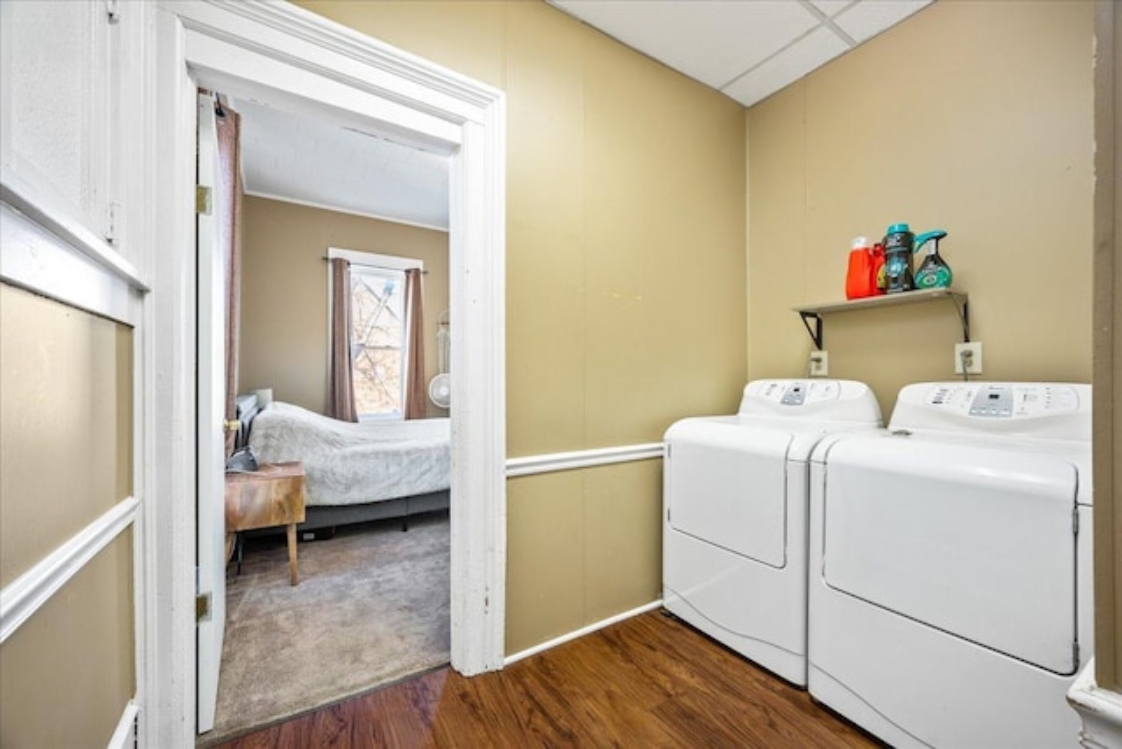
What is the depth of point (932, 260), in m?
1.74
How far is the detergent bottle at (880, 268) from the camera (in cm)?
190.1
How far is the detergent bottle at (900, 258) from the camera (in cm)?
179.7
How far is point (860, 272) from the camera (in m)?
1.92
